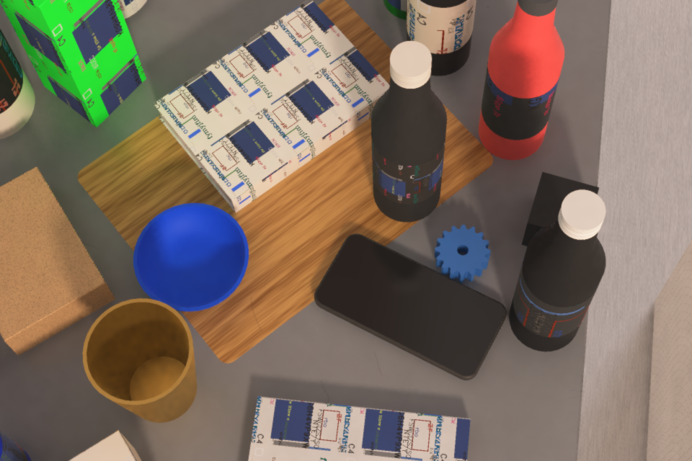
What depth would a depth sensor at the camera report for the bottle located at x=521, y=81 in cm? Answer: 97.9
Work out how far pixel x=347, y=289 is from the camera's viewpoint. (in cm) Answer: 105.7
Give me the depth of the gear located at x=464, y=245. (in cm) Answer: 106.1
